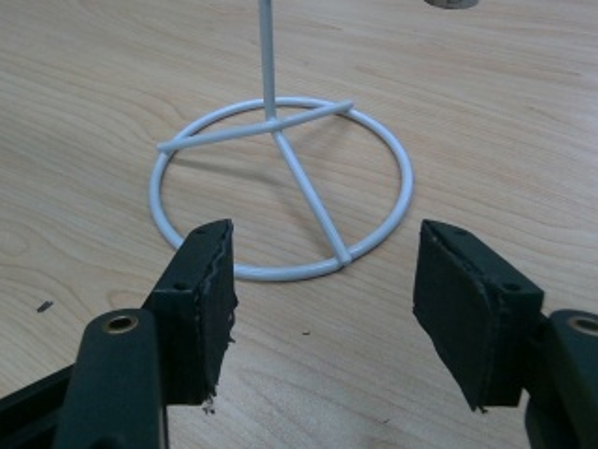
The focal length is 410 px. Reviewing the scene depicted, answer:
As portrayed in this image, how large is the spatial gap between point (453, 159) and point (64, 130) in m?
0.232

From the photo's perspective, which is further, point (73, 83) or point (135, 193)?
point (73, 83)

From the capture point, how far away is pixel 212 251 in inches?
3.38

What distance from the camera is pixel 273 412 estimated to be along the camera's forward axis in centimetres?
13.7

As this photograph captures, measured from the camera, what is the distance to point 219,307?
0.272 ft

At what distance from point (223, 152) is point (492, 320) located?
18.5cm

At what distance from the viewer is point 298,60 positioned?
0.297 meters

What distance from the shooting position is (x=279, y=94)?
26.9 cm

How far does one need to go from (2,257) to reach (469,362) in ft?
0.657

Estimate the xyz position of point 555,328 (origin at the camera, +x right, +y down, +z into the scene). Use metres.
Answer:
(0.041, 0.017, 0.065)

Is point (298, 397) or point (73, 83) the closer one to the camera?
point (298, 397)

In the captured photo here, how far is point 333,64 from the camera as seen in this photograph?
29.3 cm

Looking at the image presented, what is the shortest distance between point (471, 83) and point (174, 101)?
7.78 inches

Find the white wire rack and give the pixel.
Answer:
(307, 189)

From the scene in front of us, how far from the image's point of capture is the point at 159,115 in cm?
25.6

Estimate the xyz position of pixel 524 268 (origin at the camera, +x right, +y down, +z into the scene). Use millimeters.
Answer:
(95, 19, 174)

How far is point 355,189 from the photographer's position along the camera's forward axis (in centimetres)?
20.7
